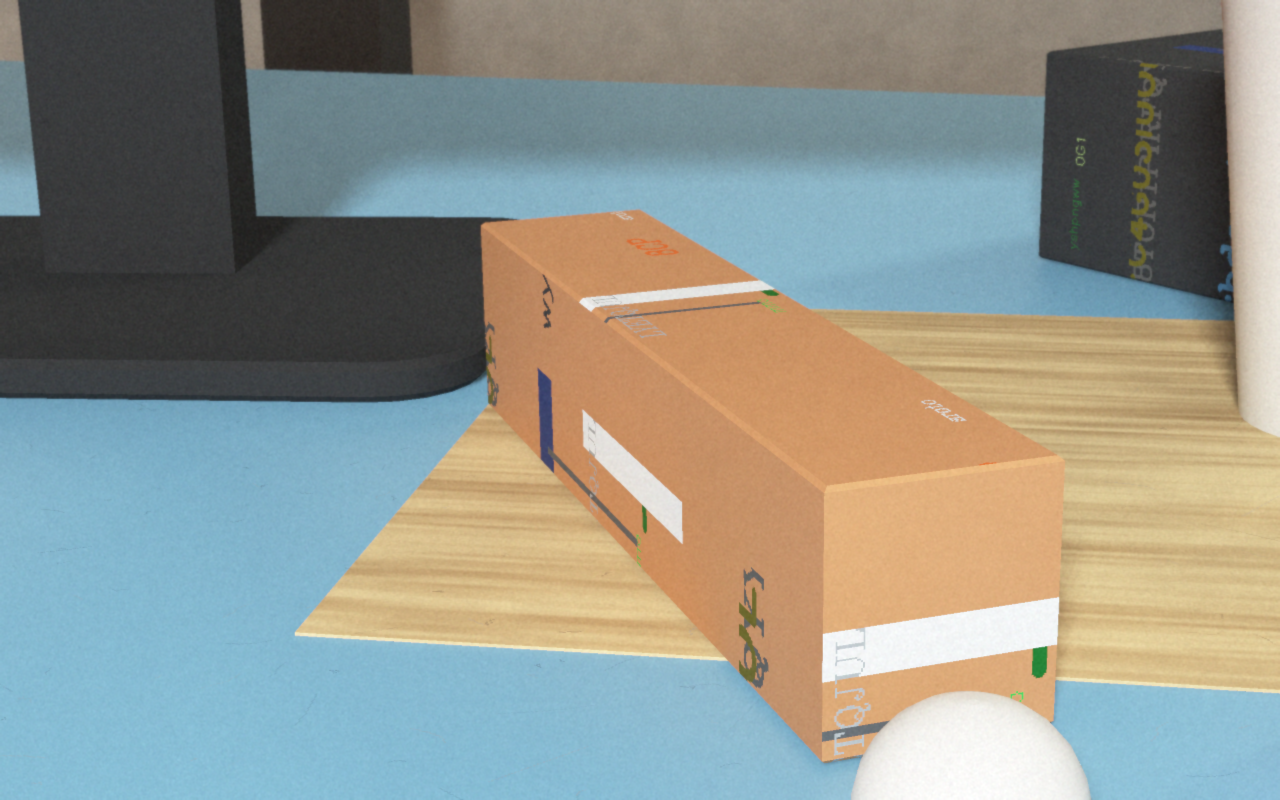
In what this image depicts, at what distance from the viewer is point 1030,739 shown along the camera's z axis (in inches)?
10.12

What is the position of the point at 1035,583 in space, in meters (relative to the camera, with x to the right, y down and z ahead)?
(0.060, 0.028, 0.314)

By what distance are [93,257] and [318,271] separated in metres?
0.06

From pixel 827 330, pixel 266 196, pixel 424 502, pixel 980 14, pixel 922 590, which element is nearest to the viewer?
pixel 922 590

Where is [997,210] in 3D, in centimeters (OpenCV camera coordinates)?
(12.0, -6.3, 69.5)

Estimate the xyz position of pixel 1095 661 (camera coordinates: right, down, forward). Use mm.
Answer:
(76, 43, 345)

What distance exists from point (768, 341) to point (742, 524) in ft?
0.17

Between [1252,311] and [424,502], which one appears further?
[1252,311]

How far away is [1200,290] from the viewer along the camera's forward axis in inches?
22.72

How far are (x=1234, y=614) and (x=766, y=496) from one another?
3.83 inches

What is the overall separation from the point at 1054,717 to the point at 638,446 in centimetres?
9.4

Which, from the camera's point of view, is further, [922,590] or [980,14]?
[980,14]

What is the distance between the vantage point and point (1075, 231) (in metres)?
0.61

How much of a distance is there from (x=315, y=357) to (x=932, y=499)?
230mm

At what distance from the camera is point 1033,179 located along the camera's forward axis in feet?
2.44

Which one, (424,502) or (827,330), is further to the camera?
(424,502)

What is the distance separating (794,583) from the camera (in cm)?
31.3

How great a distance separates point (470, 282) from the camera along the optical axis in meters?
0.57

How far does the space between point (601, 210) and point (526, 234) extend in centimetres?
24.5

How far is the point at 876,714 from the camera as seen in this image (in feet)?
1.02

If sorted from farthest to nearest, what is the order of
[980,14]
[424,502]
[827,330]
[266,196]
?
[980,14]
[266,196]
[424,502]
[827,330]

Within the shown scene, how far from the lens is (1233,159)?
45.3 cm

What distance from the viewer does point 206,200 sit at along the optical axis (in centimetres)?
57.8
